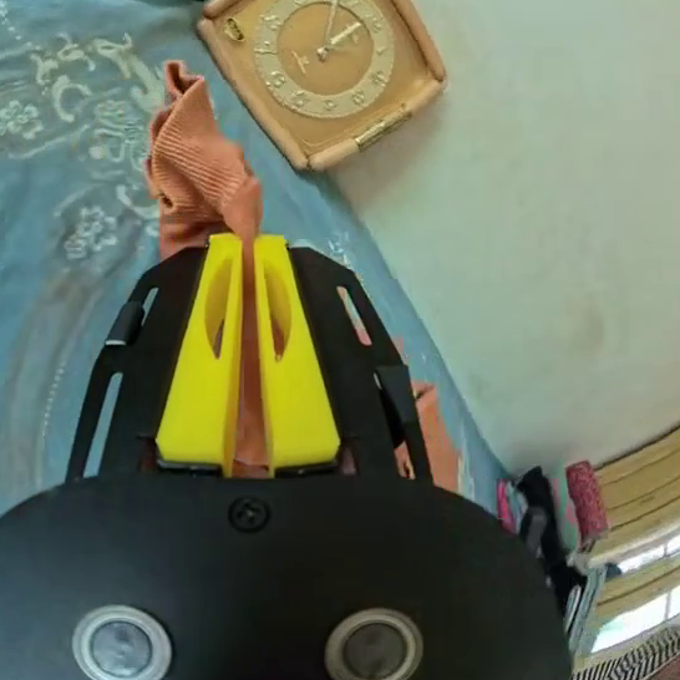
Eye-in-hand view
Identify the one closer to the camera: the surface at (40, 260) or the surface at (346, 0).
The surface at (40, 260)
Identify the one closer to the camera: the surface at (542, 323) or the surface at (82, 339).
The surface at (82, 339)
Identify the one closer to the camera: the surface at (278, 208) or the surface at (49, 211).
The surface at (49, 211)
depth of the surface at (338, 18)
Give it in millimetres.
484 mm
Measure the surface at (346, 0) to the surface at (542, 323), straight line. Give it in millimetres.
1079 mm
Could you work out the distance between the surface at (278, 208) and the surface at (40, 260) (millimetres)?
390 mm
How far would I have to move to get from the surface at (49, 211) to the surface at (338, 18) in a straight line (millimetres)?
637 mm
